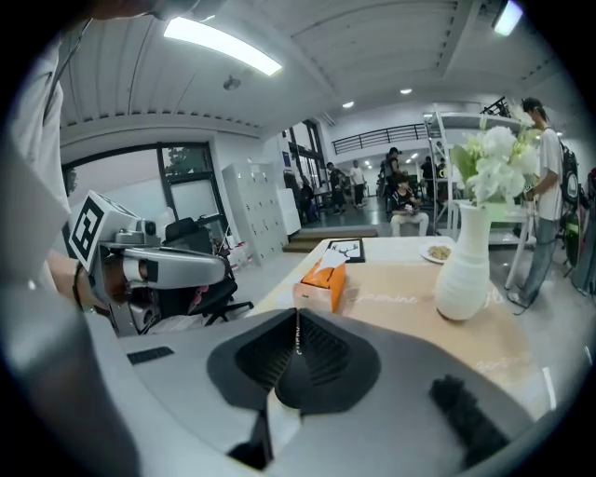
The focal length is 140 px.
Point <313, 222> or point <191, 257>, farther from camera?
Probably point <313, 222>.

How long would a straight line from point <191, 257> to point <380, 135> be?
Around 5.49 metres.

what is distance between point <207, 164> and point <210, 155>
The distance is about 0.20 metres.

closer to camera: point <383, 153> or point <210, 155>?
The nearer one is point <210, 155>.

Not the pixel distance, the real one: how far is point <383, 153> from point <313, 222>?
About 3.28 metres.

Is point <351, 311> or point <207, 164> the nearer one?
Point <351, 311>, by the look of it.

